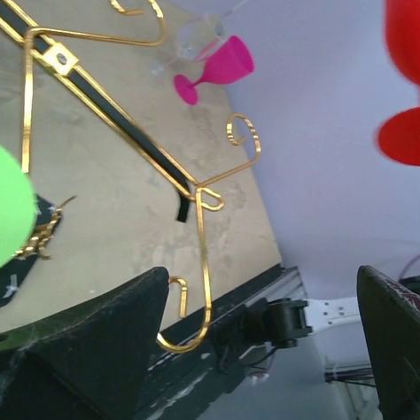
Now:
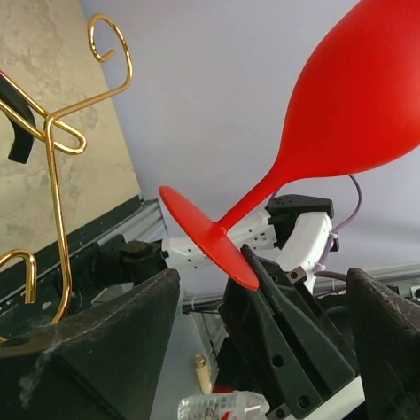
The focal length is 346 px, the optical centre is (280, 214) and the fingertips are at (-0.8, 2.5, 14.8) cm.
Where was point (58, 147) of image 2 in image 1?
[204, 207]
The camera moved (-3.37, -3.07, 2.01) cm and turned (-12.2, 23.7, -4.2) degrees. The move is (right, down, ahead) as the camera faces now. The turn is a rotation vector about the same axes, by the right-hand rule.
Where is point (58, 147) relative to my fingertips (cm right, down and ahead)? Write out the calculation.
Match in image 1: (204, 207)
Lens distortion: small
Corrected for the turn = (204, 207) rotated by (12.2, -23.7, 4.2) degrees = (25, 108)
Shift in y = 108 - 147 = -39 px
Pixels from centre = 108 - 214 = -106 px
Depth = (focal length * move down - pixels from centre * move ahead) / shift = (346 * (-3.07) - (-106) * 2.01) / (-39) = (-1062.22 - (-213.06)) / (-39) = -849.16 / (-39) = 21.8 cm
Right of the camera ≈ -14.2 cm
Down from the camera ≈ -4.3 cm
Offset = (right, down, depth) - fingertips = (-14.2, -4.3, 21.8) - (-0.8, 2.5, 14.8) = (-13.4, -6.8, 7.0) cm
Between the fingers? no
